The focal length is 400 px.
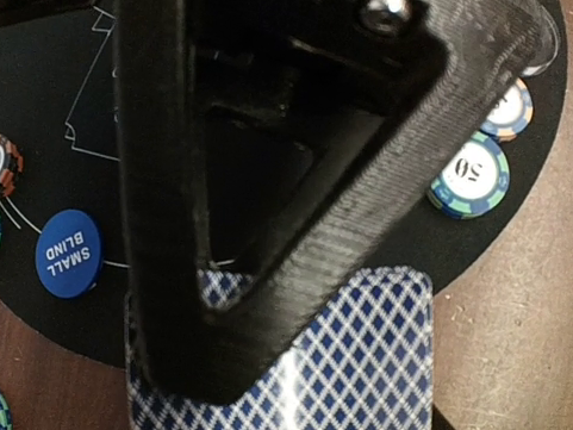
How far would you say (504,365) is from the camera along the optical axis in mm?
157

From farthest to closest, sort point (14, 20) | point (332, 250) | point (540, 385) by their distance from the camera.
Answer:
point (540, 385), point (14, 20), point (332, 250)

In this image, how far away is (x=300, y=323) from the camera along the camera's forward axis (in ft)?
0.180

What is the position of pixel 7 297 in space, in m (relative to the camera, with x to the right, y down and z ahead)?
(-0.169, 0.051, 0.200)

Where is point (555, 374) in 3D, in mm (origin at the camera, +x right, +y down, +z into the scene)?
(127, 77, 151)

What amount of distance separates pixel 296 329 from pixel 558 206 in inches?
6.91

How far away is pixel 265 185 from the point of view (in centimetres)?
19.0

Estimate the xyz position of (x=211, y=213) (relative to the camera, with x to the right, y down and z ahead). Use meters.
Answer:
(-0.036, 0.000, 0.191)

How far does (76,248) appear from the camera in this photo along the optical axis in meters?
0.195

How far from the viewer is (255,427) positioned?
2.48 inches

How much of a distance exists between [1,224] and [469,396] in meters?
0.280

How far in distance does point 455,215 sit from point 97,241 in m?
0.177

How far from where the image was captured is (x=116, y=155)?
208mm

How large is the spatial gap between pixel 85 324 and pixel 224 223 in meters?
0.094

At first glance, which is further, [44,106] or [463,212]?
[44,106]

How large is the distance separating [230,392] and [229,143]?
0.513 ft

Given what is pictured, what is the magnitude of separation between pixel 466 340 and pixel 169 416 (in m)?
0.146

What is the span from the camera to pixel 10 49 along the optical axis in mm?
249

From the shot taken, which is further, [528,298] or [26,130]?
[26,130]

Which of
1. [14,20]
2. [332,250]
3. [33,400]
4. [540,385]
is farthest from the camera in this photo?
[33,400]

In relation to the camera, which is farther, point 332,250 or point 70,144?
point 70,144

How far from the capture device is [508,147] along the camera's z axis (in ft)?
0.575

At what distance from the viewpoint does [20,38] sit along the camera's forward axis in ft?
0.819
